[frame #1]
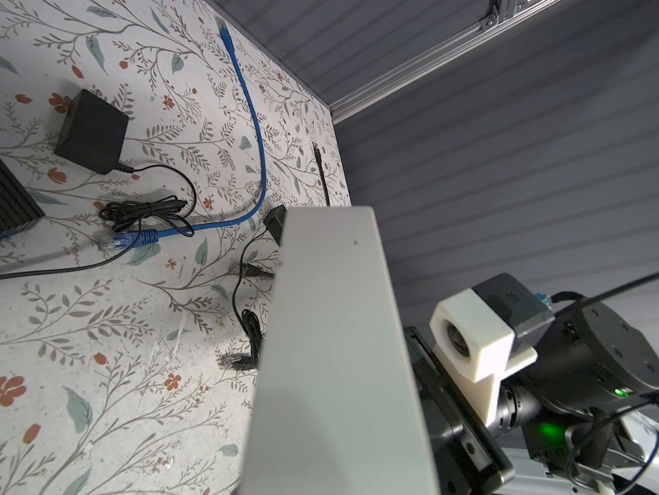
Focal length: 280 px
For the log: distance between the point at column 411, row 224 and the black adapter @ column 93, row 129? 68.7 centimeters
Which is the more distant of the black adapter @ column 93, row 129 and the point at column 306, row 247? the black adapter @ column 93, row 129
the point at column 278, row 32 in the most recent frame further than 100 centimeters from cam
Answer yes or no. no
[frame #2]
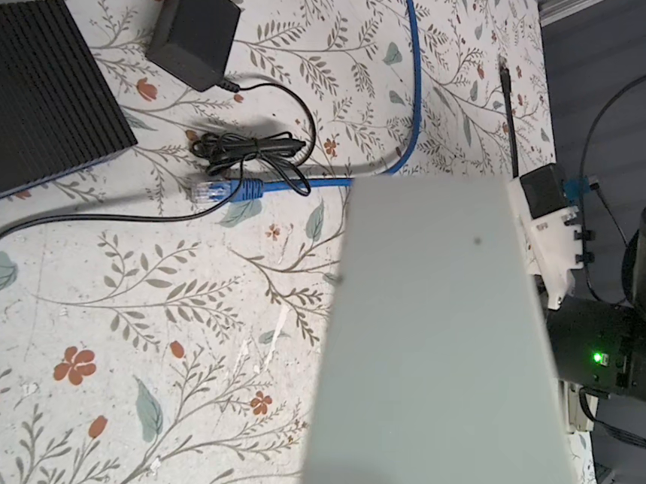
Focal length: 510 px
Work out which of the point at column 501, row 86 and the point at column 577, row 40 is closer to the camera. the point at column 501, row 86
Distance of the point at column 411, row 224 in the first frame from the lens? 76.6 centimeters
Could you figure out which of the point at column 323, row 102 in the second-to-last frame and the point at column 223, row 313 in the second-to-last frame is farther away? the point at column 323, row 102 in the second-to-last frame
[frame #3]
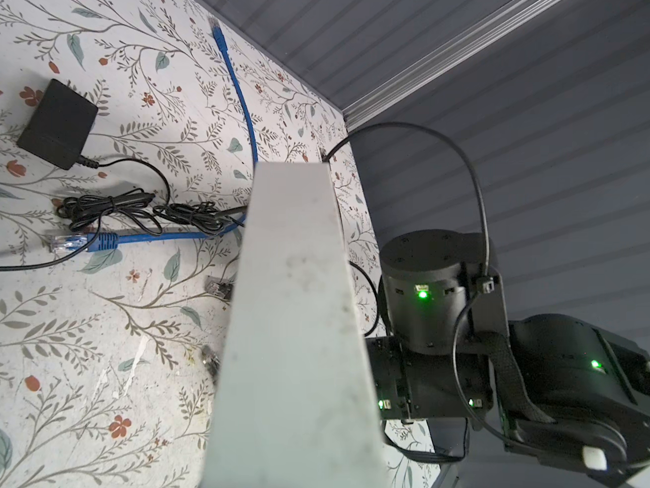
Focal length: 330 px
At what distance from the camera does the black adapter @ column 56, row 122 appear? 21.4 centimeters
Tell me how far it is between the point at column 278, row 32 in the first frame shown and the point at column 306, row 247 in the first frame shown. 64.1 centimeters
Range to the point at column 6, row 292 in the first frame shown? 17.5 centimeters
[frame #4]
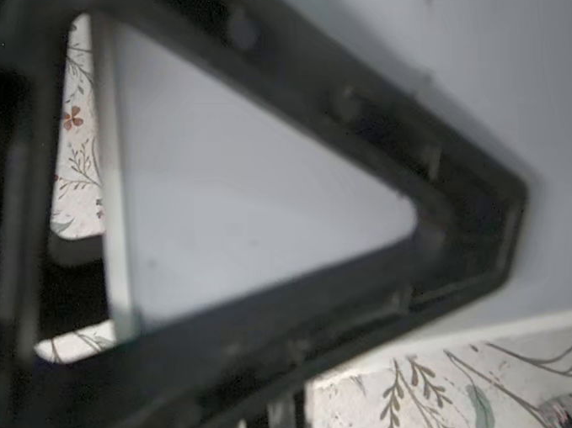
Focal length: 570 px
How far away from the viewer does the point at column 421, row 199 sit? 7.0 centimeters
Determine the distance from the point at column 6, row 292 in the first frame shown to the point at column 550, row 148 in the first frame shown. 86.5 centimeters
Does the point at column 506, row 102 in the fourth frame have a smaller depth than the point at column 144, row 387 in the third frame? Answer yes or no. yes
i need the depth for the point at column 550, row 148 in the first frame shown 62.4 centimeters
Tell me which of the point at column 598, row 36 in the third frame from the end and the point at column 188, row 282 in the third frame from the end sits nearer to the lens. the point at column 188, row 282 in the third frame from the end
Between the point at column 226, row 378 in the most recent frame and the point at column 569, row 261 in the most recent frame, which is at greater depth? the point at column 569, row 261 in the most recent frame
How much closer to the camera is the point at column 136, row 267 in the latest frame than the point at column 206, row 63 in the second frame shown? 23.9 centimeters
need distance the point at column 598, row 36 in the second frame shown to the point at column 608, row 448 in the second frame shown 62.2 centimeters
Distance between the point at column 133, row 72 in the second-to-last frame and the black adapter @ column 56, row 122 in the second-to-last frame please 13.0 centimeters
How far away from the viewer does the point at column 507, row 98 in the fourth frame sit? 7.7 centimeters
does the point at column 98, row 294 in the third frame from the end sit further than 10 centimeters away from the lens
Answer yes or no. yes
